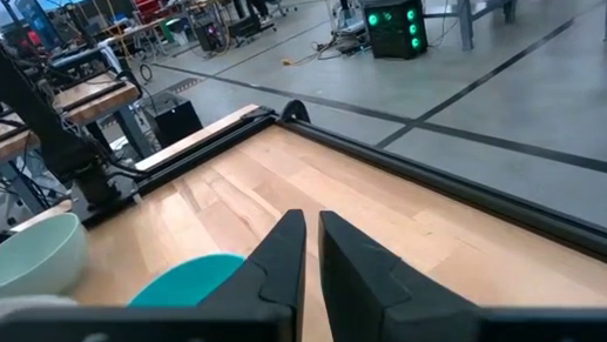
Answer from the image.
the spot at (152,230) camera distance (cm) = 56.9
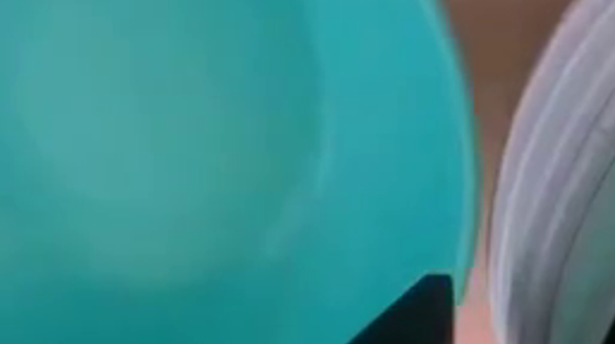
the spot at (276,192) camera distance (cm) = 19.1
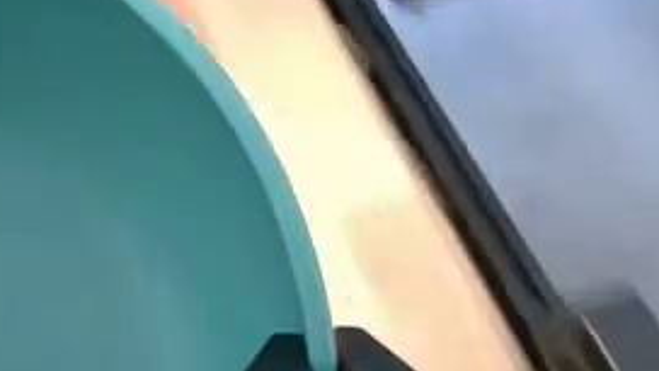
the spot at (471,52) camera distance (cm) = 148.7
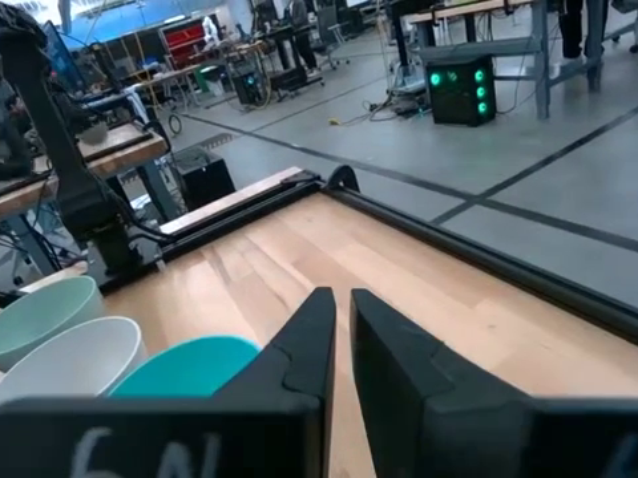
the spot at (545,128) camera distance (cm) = 300.2
